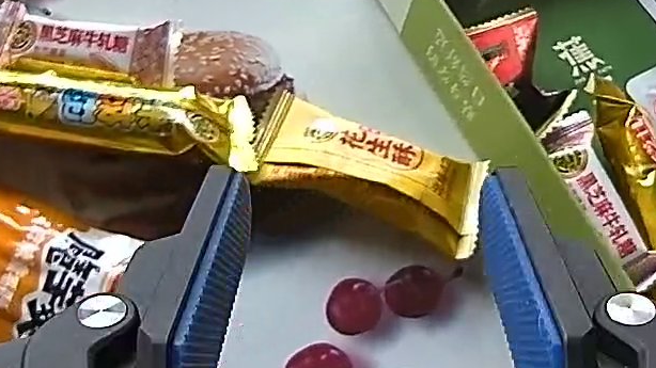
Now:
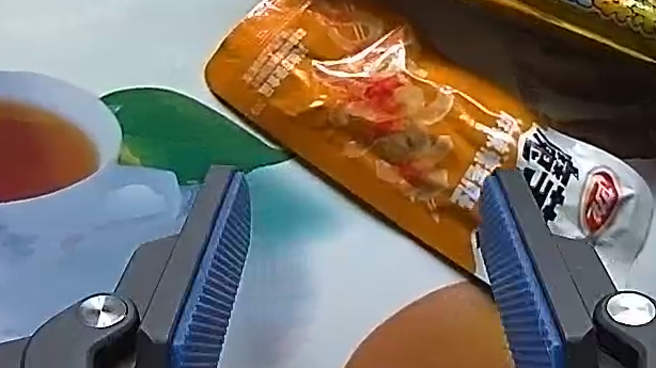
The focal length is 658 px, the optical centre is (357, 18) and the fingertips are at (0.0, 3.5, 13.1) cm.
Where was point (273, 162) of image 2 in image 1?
out of view
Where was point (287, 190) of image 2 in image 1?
out of view
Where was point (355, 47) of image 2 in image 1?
out of view
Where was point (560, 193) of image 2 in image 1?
[80, 287]
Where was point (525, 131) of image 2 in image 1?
[51, 239]
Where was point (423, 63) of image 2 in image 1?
out of view
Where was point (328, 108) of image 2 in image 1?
out of view
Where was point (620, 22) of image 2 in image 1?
[125, 128]
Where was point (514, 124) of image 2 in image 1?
[43, 234]
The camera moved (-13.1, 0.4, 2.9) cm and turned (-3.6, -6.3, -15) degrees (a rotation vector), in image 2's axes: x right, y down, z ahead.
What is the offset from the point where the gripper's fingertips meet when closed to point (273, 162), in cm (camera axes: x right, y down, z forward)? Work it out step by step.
In image 1: out of view, so can't triangulate
Depth by eye ~ 15.1 cm
Right of the camera = (x - centre x) * depth / focal length = (273 - 357) * 15.1 / 658 = -1.9 cm
Down from the camera = (y - centre y) * depth / focal length = (162 - 18) * 15.1 / 658 = 3.3 cm
Offset = (right, down, depth) - fingertips = (-1.9, 3.3, 15.1) - (0.0, 3.5, 13.1) = (-1.9, -0.2, 2.0) cm
Between the fingers? no
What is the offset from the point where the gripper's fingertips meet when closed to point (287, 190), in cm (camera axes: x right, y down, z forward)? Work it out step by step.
In image 1: out of view, so can't triangulate
Depth by eye ~ 14.8 cm
Right of the camera = (x - centre x) * depth / focal length = (287 - 357) * 14.8 / 658 = -1.6 cm
Down from the camera = (y - centre y) * depth / focal length = (190 - 18) * 14.8 / 658 = 3.9 cm
Offset = (right, down, depth) - fingertips = (-1.6, 3.9, 14.8) - (0.0, 3.5, 13.1) = (-1.6, 0.4, 1.7) cm
Between the fingers? no
